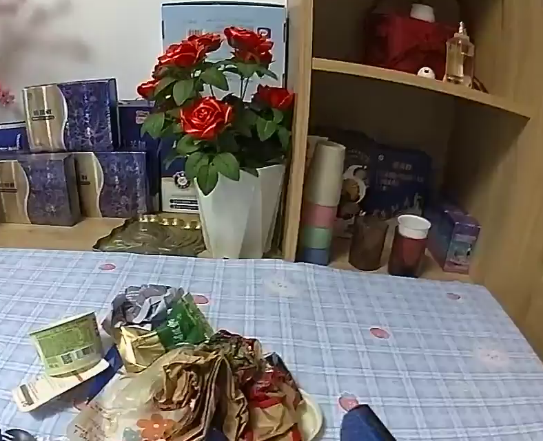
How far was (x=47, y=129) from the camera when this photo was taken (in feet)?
2.800

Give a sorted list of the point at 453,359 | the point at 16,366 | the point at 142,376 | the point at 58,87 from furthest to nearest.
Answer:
the point at 58,87, the point at 453,359, the point at 16,366, the point at 142,376

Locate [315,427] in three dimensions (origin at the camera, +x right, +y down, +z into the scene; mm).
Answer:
(54, 209, 400)

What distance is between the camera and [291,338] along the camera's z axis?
552 millimetres

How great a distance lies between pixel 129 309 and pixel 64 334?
0.105 meters

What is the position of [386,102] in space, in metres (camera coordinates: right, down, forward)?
(0.284, -0.287, 0.976)

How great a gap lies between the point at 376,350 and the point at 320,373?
10.1cm

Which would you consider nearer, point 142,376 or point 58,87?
point 142,376

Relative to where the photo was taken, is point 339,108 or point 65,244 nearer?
point 65,244

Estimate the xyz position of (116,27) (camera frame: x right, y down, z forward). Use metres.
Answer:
(-0.353, -0.502, 0.939)

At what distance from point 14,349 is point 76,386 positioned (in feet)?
0.393

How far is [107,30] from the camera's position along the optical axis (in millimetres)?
940

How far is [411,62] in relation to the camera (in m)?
0.802

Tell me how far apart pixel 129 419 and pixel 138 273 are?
0.368 m

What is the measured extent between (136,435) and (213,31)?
82.8 centimetres

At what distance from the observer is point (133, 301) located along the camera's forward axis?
489 millimetres

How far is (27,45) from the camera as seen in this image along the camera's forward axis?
3.081 ft

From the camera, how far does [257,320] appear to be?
1.914 feet

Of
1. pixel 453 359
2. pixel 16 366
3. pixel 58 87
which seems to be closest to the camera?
pixel 16 366

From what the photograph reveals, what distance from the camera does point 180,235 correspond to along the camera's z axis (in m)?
0.888

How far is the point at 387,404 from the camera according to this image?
45.4cm

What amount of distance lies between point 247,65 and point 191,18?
0.322m

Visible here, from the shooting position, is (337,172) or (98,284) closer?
(98,284)
